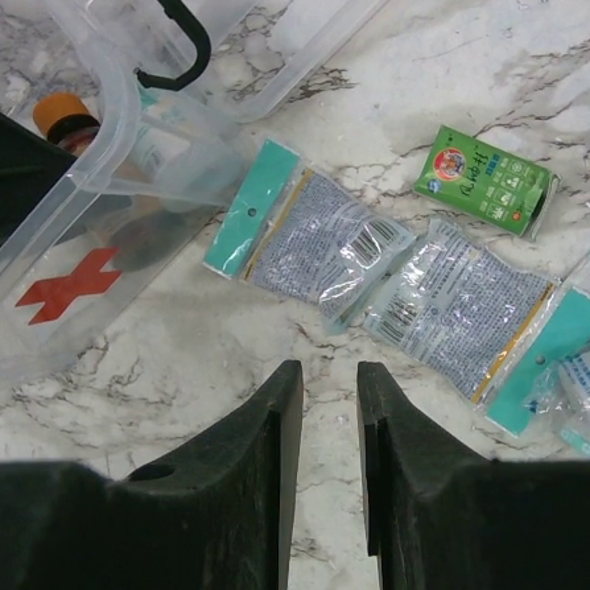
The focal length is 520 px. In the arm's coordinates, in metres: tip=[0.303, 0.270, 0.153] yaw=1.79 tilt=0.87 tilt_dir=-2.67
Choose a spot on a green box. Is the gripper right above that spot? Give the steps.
Green box: pixel (492, 185)
Where the gripper would land: (403, 332)
Error right in the image ≈ 0.044 m
Error up in the image ≈ 0.070 m
Image right, in the arm's axes = (cos(yaw), sin(yaw)) = (cos(1.79), sin(1.79)) = (-0.217, 0.976)
Image up, in the arm's axes = (-sin(yaw), cos(yaw)) = (-0.976, -0.217)
Move = error right × image right + error up × image up = 0.044 × (-0.217, 0.976) + 0.070 × (-0.976, -0.217) = (-0.078, 0.028) m
Target = tip + move = (0.303, 0.270) + (-0.078, 0.028) = (0.225, 0.298) m
Length of the move = √((-0.078)² + 0.028²) = 0.083 m
Lined up (within 0.02 m)? 0.083 ≥ 0.02, so no
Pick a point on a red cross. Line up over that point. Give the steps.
Red cross: pixel (56, 292)
Where the gripper would land: (403, 332)
Error right in the image ≈ -0.156 m
Error up in the image ≈ 0.020 m
Image right, in the arm's axes = (cos(yaw), sin(yaw)) = (cos(1.79), sin(1.79)) = (-0.217, 0.976)
Image up, in the arm's axes = (-sin(yaw), cos(yaw)) = (-0.976, -0.217)
Move = error right × image right + error up × image up = -0.156 × (-0.217, 0.976) + 0.020 × (-0.976, -0.217) = (0.014, -0.157) m
Target = tip + move = (0.303, 0.270) + (0.014, -0.157) = (0.317, 0.113) m
Length of the move = √(0.014² + (-0.157)²) = 0.158 m
Lined up to begin with (within 0.02 m)? 0.158 ≥ 0.02, so no
